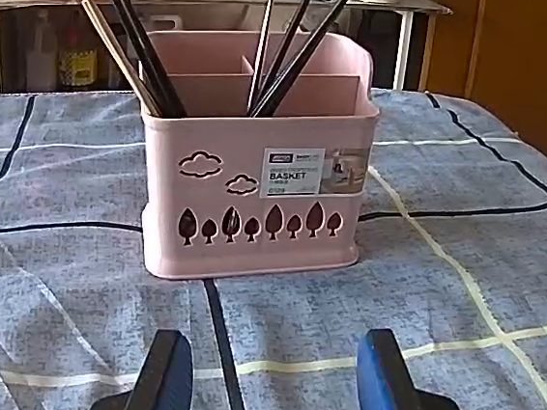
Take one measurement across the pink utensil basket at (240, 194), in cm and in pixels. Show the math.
Actual size: about 14.0 cm
Edge pixels: (146, 155), (368, 157)
Size in pixels = sqrt((368 - 146)^2 + (157 - 155)^2) = 222 px
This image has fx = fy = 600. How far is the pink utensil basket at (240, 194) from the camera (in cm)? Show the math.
Distance = focal length * actual size / size in pixels = 600 * 14.0 / 222 = 37.8 cm
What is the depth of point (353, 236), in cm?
41.4
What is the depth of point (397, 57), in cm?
147.5
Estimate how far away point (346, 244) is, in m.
0.413
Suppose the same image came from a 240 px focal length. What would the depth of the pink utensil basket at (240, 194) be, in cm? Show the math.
Distance = focal length * actual size / size in pixels = 240 * 14.0 / 222 = 15.1 cm
